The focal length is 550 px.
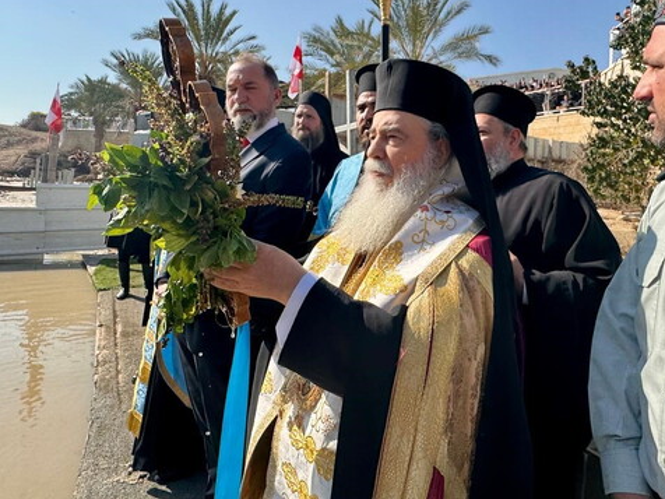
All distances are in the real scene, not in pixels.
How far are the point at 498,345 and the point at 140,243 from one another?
5.90 m

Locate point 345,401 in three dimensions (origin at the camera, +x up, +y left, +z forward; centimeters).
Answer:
(-41, -4, 149)

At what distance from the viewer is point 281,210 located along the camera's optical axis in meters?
2.63

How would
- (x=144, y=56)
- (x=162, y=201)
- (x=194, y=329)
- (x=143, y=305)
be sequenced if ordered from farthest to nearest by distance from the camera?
(x=144, y=56) > (x=143, y=305) > (x=194, y=329) > (x=162, y=201)

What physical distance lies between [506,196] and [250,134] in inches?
55.9

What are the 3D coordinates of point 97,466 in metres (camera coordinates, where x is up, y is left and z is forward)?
(-1.36, 1.46, 3.64)

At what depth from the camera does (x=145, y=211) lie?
144cm

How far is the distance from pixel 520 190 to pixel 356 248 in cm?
126

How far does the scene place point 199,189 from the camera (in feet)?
4.90

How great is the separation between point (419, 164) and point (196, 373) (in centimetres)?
178

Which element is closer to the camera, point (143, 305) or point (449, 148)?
point (449, 148)

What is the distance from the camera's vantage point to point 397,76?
1.83m

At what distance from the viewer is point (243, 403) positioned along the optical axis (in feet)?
7.27

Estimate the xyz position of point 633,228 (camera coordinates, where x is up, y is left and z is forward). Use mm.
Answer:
(333, -4797, 8428)

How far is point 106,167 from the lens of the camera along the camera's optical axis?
154 cm

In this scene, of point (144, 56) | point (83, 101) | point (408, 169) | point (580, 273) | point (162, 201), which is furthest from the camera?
point (83, 101)

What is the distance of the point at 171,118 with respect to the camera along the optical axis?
1.55 m

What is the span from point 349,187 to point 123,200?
143cm

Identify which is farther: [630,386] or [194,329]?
[194,329]

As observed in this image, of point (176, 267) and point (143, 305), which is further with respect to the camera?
point (143, 305)

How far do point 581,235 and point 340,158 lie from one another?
255 centimetres

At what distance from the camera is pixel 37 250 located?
1204 cm

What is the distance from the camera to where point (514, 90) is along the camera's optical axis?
3038mm
